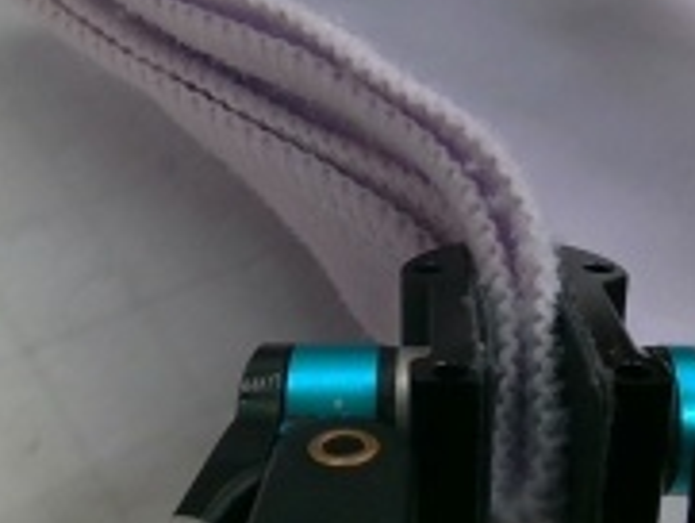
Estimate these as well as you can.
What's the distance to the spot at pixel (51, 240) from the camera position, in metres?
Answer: 0.150 m.
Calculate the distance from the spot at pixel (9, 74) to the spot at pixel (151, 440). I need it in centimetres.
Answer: 8.0 cm.
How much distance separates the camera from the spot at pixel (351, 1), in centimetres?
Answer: 21.7 cm.
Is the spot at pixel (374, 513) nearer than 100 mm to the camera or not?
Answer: Yes.
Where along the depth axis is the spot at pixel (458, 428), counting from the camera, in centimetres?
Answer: 7.7 cm.
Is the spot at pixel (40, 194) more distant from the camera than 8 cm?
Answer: Yes.
